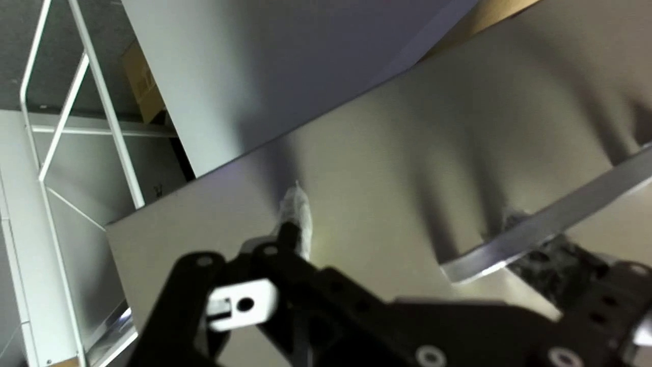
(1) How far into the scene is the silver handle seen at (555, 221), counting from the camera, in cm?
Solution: 14.3 cm
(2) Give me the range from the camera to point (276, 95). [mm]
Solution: 598 mm
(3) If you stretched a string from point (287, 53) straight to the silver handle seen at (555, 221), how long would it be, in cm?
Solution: 51.3 cm
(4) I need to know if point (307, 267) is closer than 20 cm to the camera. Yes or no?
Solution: Yes
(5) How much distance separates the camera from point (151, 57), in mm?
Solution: 845 mm
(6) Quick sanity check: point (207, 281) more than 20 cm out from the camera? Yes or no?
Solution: No
